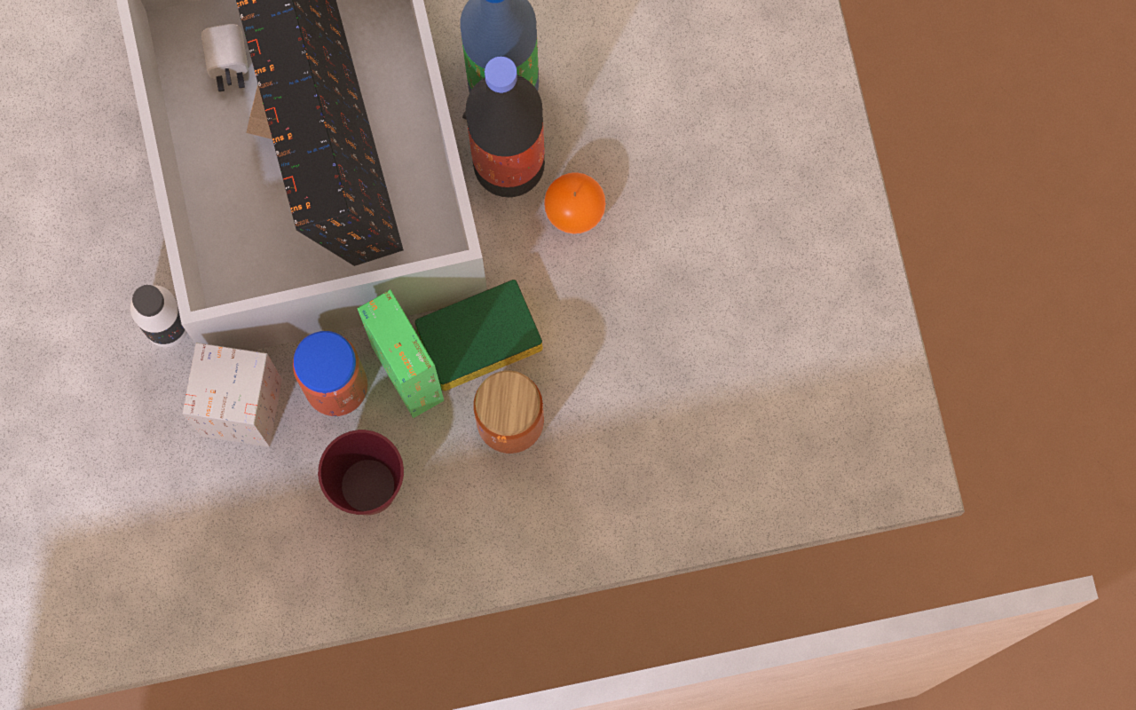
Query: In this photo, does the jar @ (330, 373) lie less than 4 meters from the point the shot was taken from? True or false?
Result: true
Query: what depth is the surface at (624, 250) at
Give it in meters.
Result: approx. 2.59 meters
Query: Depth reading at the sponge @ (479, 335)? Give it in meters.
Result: approx. 2.53 meters
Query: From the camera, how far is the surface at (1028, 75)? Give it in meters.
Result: approx. 3.35 meters
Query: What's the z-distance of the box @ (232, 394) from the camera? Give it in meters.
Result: approx. 2.43 meters
